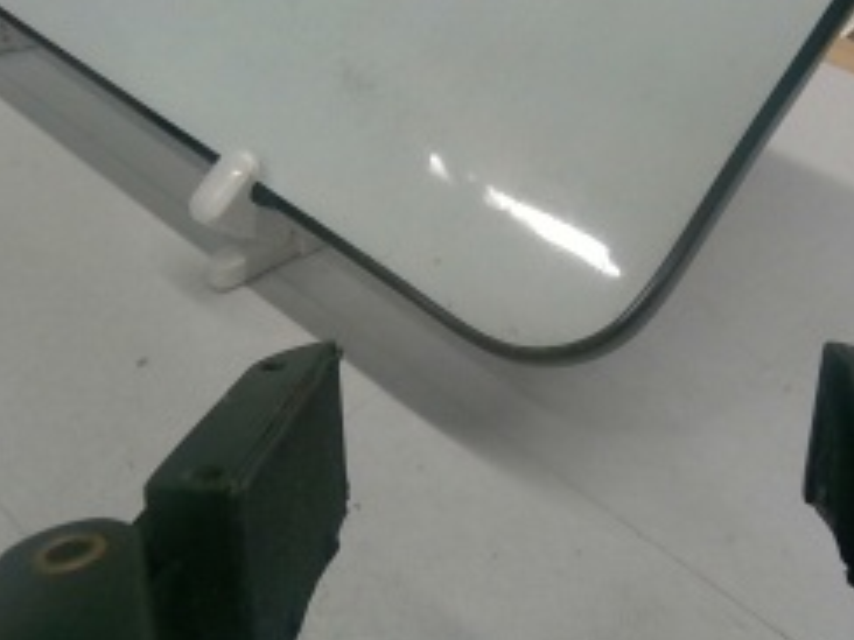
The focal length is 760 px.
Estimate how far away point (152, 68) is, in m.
0.223
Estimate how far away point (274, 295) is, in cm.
21.9
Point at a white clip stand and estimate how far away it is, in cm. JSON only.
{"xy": [271, 239], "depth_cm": 21.7}
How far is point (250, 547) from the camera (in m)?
0.070
